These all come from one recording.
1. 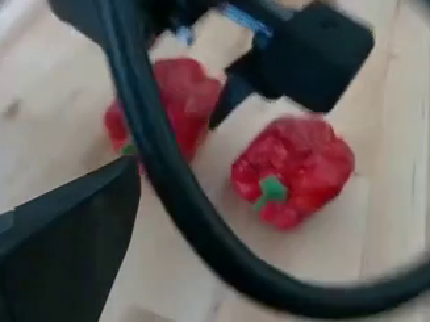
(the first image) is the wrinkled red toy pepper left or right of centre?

right

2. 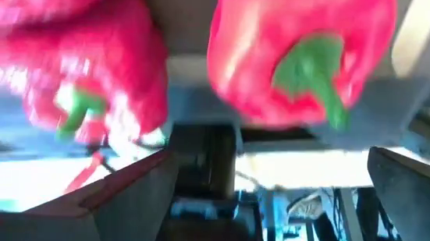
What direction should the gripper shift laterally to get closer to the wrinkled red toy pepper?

left

